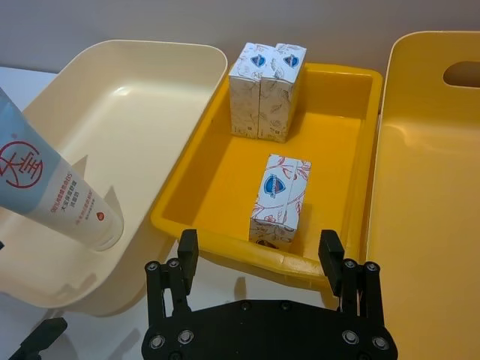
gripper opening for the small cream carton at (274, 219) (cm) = 3
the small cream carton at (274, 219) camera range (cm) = 21
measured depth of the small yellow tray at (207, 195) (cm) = 35
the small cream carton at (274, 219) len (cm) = 7
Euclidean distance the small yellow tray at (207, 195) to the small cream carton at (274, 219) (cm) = 15
